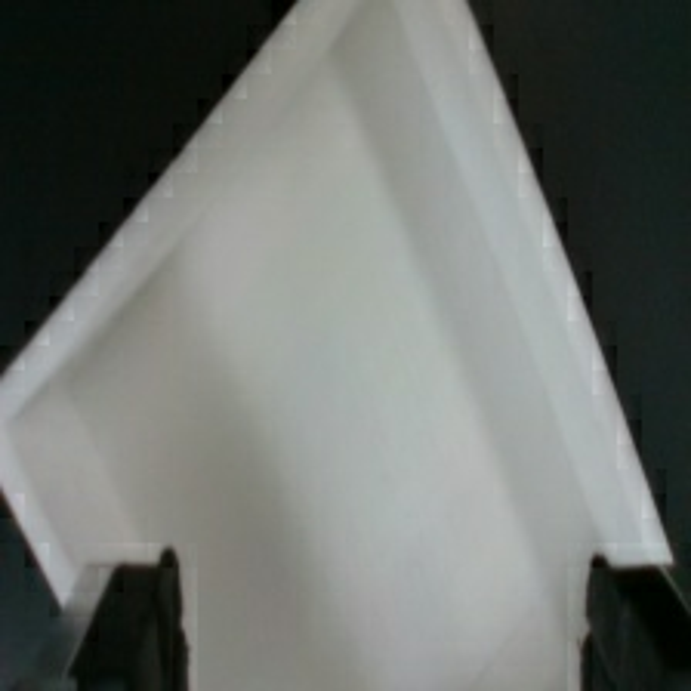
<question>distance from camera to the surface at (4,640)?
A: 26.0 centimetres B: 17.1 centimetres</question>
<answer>B: 17.1 centimetres</answer>
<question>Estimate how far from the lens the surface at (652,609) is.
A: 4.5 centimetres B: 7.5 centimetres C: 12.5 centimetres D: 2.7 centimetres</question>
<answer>B: 7.5 centimetres</answer>
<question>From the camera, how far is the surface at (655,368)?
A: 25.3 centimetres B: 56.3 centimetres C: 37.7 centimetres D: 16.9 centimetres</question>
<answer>D: 16.9 centimetres</answer>
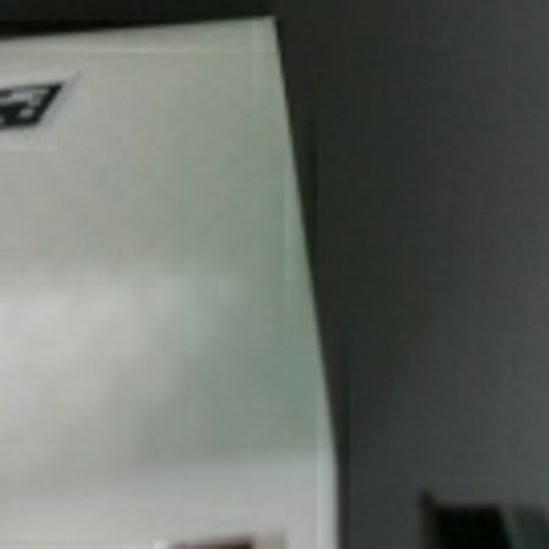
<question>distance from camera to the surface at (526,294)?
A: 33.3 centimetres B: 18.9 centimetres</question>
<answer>B: 18.9 centimetres</answer>
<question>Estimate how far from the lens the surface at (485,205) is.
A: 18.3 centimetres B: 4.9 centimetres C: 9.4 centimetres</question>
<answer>A: 18.3 centimetres</answer>
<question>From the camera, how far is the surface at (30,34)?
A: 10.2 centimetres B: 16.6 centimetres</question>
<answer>B: 16.6 centimetres</answer>
